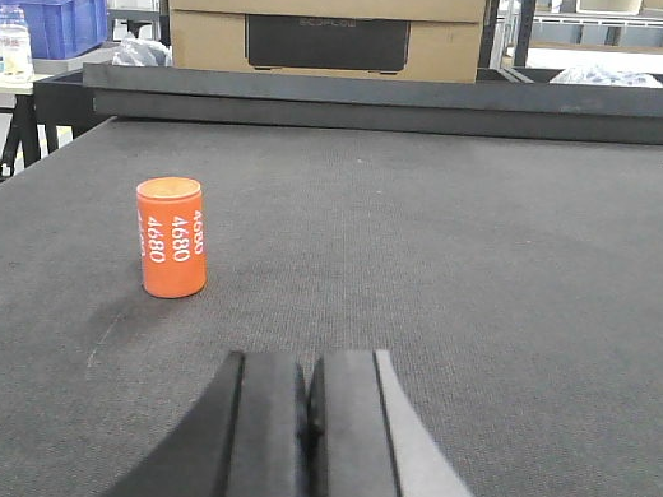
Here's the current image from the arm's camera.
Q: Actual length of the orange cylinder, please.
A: roughly 89 millimeters
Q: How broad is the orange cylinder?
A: roughly 46 millimeters
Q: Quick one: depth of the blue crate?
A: roughly 1492 millimeters
